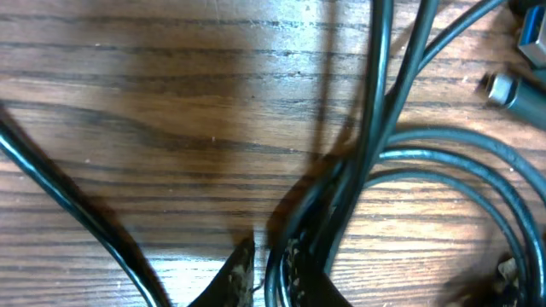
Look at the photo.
Work out how far point (478, 267) is from the camera's viewpoint. A rough figure will do.
Around 123mm.
Quick check: how far is point (518, 76) from point (225, 15)? A rough figure will do.
Around 99mm.
Along the viewing direction, how far away is point (518, 76)? A rough figure will do.
Around 94mm.
Which is the closer of the two, point (473, 257) or point (225, 15)?
Point (225, 15).
Camera-to-point (84, 246) range? A rough figure will do.
Around 84mm.
At what distance from the camera does point (312, 163) appear? A rough figure will do.
Around 90mm.
Tell me the distance from the viewpoint to point (287, 30). A rough figure will do.
Around 75mm.
